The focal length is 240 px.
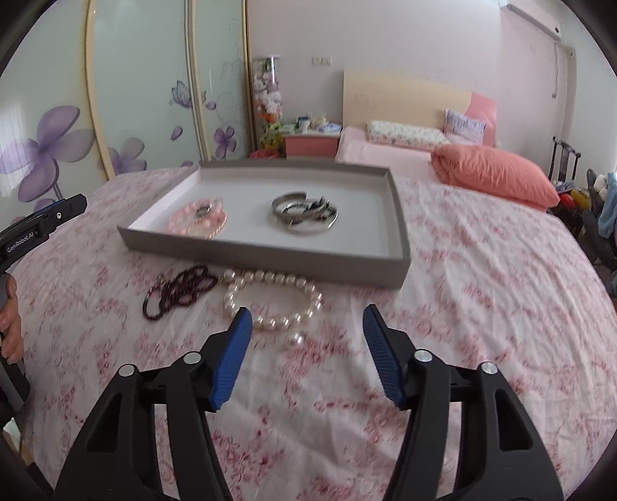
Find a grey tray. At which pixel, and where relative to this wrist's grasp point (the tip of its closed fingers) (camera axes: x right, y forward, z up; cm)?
(270, 253), offset (-3.1, 6.1, 3.4)

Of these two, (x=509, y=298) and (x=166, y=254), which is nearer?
(x=509, y=298)

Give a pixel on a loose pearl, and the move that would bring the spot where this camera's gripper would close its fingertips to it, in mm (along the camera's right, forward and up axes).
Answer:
(294,340), offset (-10, 22, -24)

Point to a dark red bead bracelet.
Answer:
(177,291)

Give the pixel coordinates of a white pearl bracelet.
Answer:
(275, 301)

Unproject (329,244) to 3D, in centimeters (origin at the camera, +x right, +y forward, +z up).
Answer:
(2.2, 24.2, 0.6)

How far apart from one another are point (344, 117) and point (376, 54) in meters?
0.704

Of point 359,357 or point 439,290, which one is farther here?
point 439,290

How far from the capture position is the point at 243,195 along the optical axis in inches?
12.87

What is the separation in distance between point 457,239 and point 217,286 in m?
0.267

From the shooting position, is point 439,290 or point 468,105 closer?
point 439,290

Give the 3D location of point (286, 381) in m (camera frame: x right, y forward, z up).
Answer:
(-0.014, 0.136, -0.085)

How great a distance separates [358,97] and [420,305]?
208.5cm

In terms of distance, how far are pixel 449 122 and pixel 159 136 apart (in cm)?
216.7

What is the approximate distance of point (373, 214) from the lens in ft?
0.924

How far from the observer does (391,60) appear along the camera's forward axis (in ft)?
4.853

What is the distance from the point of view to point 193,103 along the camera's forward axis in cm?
122.1

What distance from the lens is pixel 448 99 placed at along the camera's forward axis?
151.3 centimetres

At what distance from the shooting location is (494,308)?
16.6cm

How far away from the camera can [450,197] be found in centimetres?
33.0

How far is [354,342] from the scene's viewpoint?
0.157 m
